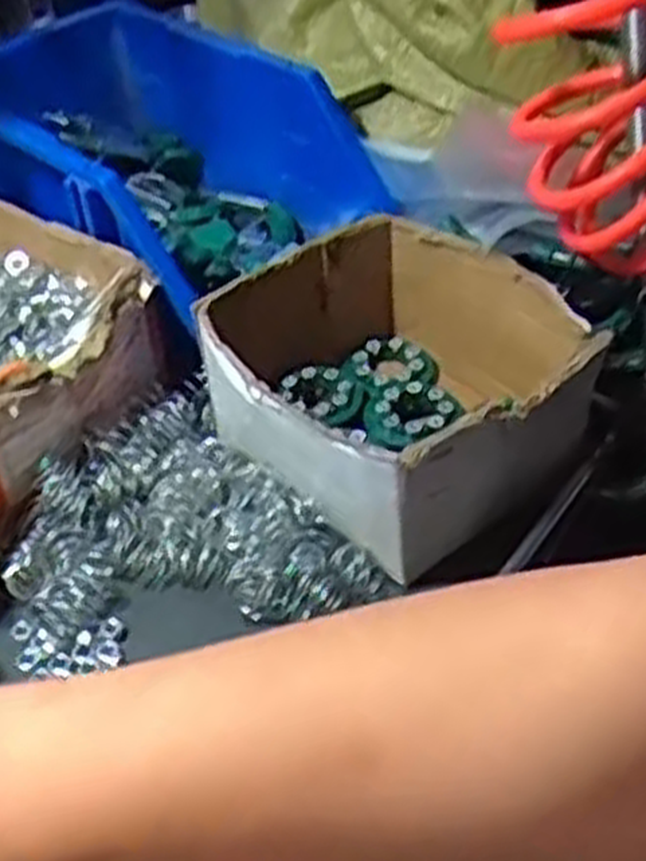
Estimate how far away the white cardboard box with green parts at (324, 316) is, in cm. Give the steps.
Edges: (244, 276), (523, 504)
Real size ≈ 16.6 cm
Size in the image = √((523 - 244)² + (504 - 276)²) = 360 px
Focal length ≈ 1080 px
Depth = focal length · real size / size in the image = 1080 · 16.6 / 360 = 49.8 cm
